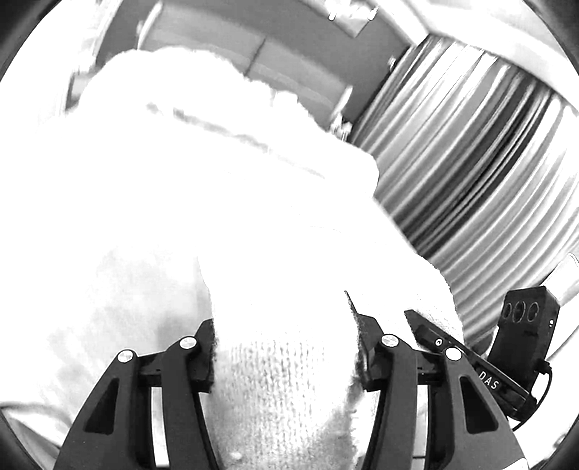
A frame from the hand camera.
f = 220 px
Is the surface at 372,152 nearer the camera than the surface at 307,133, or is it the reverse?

the surface at 307,133

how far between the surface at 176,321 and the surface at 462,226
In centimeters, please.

166.8 centimeters

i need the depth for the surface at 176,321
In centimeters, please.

28.1 centimeters

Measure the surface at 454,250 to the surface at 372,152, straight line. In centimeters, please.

120.0 centimeters

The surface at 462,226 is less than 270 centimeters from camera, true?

yes

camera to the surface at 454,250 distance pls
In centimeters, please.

126.2 centimeters

